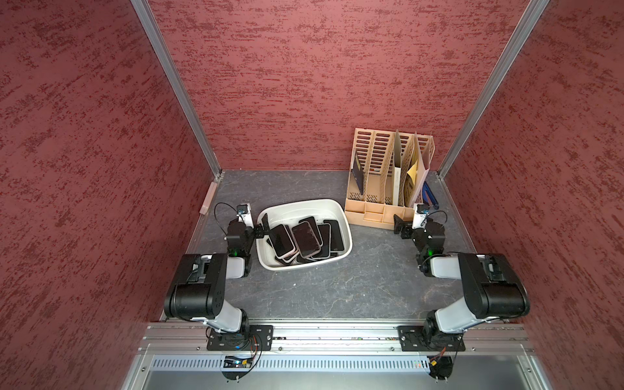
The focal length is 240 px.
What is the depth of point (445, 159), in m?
1.199
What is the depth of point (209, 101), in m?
0.972
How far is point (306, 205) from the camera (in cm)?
100.1
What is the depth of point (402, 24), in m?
0.757
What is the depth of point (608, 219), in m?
0.551
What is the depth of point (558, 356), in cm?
66.5
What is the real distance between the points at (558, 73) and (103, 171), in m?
1.273
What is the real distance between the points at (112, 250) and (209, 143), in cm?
63.0
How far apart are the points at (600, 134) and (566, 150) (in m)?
0.082
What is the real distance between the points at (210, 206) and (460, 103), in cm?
118.1
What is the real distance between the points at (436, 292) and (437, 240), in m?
0.264
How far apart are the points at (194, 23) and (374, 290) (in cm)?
108.8
